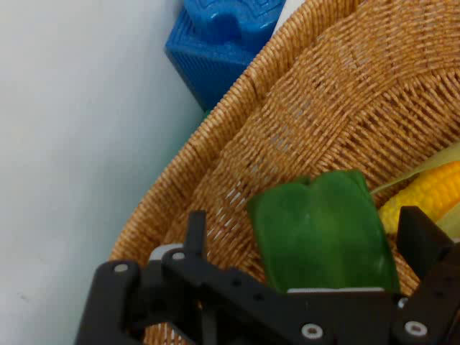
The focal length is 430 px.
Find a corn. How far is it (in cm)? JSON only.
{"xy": [433, 192], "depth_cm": 21.8}
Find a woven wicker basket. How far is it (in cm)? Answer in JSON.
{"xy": [353, 86], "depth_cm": 27.3}
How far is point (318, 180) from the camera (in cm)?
20.7
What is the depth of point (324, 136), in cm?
27.2
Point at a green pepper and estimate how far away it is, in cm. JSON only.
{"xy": [318, 228], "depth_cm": 19.6}
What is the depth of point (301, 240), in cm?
19.6
